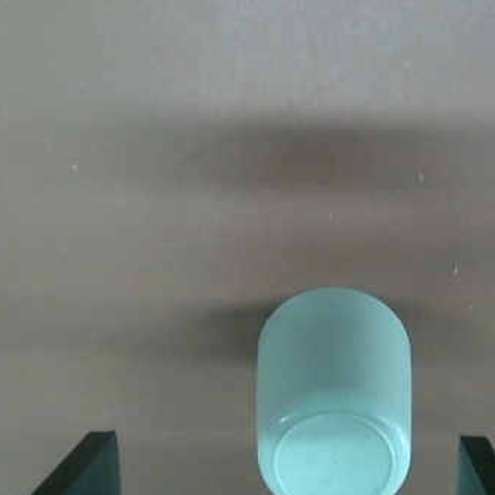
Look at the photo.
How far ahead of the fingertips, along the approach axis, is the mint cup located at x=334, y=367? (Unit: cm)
5.5 cm
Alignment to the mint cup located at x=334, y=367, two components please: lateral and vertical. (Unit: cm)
right by 1.2 cm, up by 0.5 cm
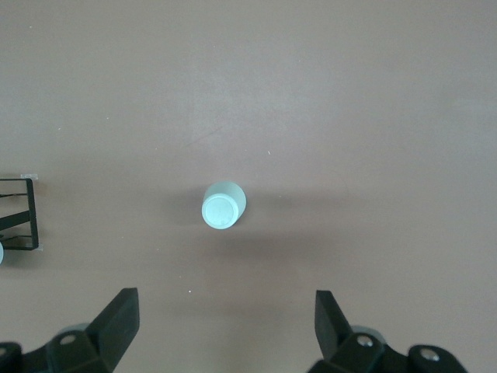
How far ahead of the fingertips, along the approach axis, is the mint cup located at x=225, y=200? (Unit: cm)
28.8 cm
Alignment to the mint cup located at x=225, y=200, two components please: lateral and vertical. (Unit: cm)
left by 2.4 cm, up by 0.8 cm
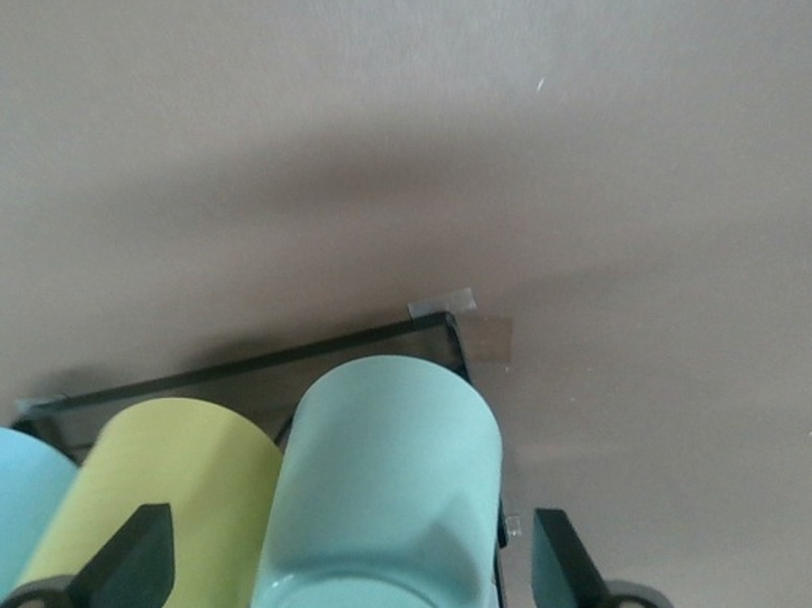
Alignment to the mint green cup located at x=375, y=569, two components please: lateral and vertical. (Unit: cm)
right by 0.5 cm, down by 0.3 cm
